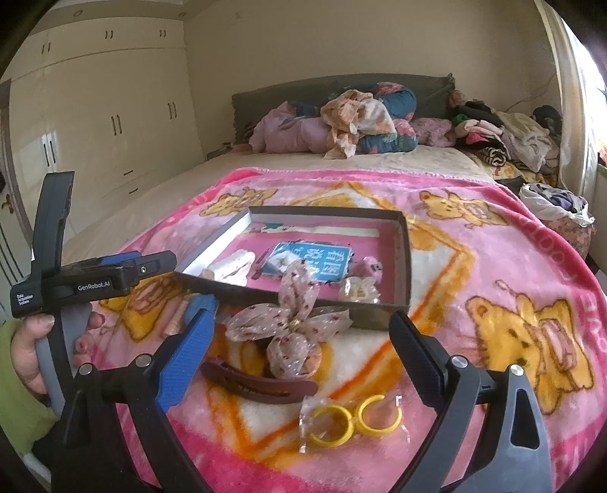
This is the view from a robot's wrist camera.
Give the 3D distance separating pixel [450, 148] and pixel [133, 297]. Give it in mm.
The 3D distance between pixel [450, 148] and pixel [133, 297] comes to 1719 millimetres.
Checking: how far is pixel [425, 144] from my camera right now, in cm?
Seen from the camera, pixel [425, 144] lies at a depth of 131.2 centimetres.
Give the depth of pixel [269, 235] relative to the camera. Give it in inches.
The camera is separated from pixel [269, 235] by 16.7 inches.
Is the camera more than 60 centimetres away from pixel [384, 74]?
yes
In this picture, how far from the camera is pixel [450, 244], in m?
Measured from the camera, pixel [450, 244] is 0.327 metres away.
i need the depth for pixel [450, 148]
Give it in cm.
In this image, the depth of pixel [450, 148] is roughly 120.3 centimetres.
